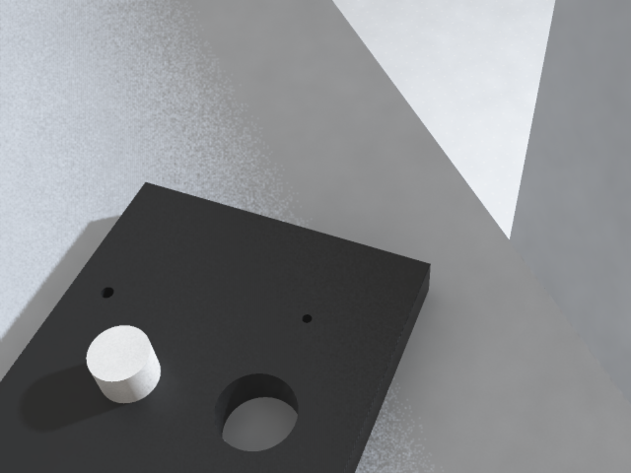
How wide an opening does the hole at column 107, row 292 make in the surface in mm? 6 mm.
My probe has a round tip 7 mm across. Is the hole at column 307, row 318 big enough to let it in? No.
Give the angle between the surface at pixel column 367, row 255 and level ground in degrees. 0°.
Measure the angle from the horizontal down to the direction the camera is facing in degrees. 51°.
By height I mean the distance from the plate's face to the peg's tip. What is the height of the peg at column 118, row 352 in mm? 18 mm.
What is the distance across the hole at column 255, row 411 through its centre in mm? 34 mm.
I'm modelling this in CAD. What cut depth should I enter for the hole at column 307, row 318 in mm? 5 mm.
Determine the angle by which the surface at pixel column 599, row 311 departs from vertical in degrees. 0°.
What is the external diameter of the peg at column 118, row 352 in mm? 26 mm.
